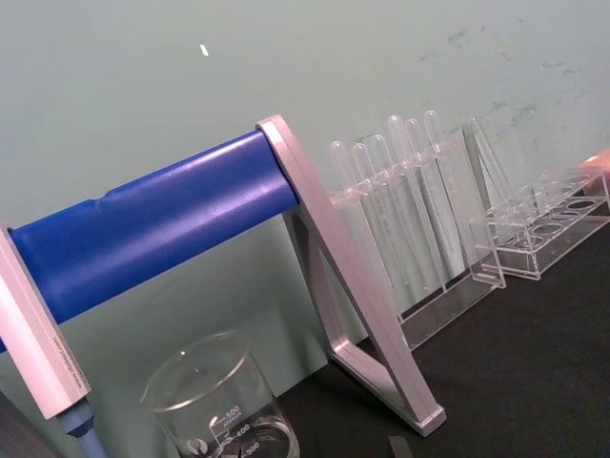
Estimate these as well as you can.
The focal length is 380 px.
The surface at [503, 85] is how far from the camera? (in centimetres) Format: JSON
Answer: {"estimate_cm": 60.9}
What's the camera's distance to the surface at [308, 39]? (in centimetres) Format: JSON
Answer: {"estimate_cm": 48.0}
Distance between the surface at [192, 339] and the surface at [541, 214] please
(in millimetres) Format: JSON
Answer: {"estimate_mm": 542}
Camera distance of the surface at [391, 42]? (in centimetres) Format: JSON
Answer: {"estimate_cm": 52.4}
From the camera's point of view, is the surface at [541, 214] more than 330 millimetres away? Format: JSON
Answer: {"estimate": true}
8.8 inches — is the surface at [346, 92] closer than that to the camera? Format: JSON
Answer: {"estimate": false}
